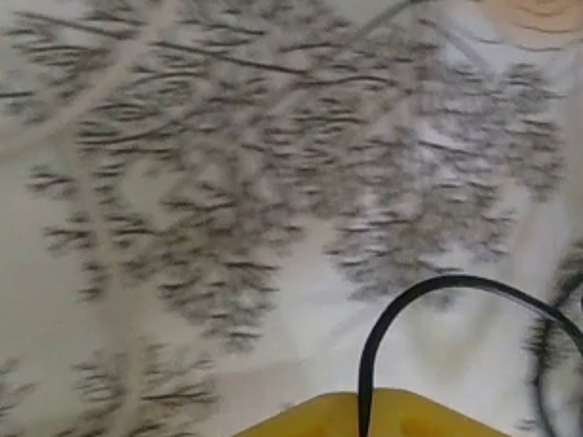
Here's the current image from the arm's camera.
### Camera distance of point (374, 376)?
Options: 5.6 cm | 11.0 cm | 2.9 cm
11.0 cm

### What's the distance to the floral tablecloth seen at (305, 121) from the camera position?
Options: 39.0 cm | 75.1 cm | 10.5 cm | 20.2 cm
10.5 cm

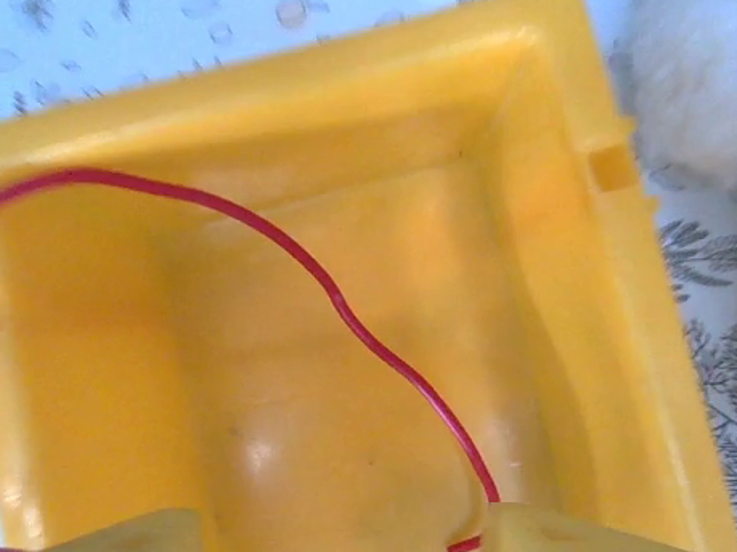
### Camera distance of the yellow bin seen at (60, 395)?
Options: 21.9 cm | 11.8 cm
11.8 cm

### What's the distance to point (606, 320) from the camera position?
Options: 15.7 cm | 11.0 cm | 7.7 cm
11.0 cm

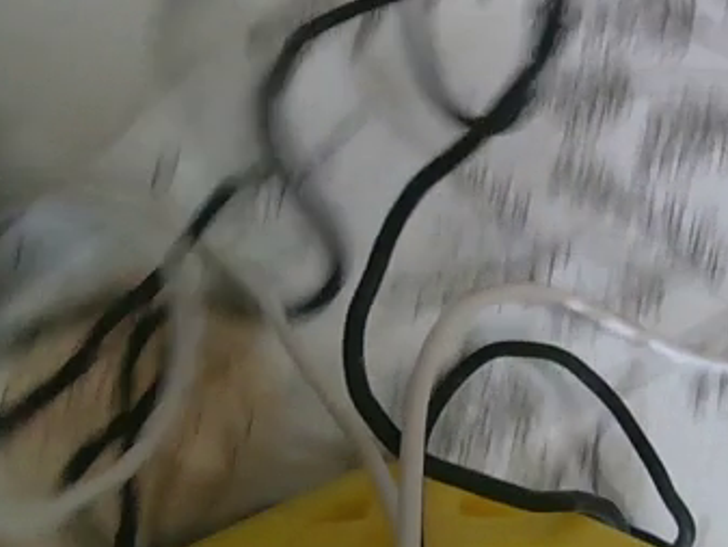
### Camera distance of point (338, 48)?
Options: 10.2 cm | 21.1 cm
10.2 cm

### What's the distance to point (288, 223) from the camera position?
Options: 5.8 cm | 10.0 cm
10.0 cm

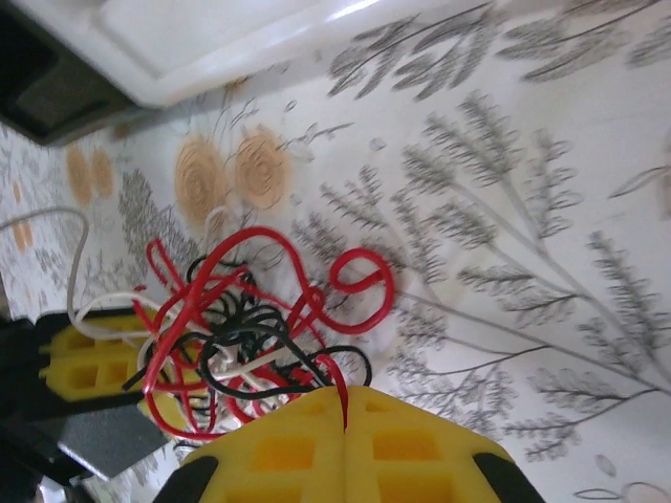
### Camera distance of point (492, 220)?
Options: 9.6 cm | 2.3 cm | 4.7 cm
9.6 cm

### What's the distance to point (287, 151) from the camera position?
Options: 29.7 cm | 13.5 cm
13.5 cm

